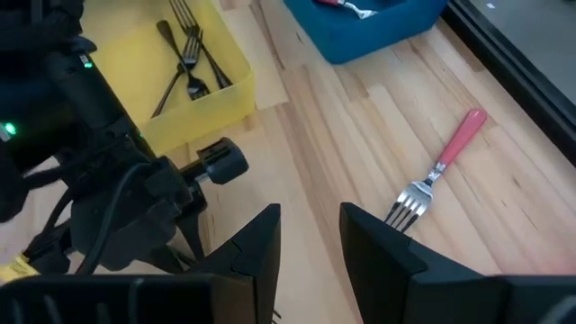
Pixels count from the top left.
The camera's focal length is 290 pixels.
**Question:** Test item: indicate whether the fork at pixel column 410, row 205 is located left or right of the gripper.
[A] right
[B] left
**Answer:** [A]

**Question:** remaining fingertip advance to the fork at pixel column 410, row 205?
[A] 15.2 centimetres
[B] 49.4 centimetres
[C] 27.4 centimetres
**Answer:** [A]

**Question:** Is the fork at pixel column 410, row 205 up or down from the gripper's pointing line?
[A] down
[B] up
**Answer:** [A]

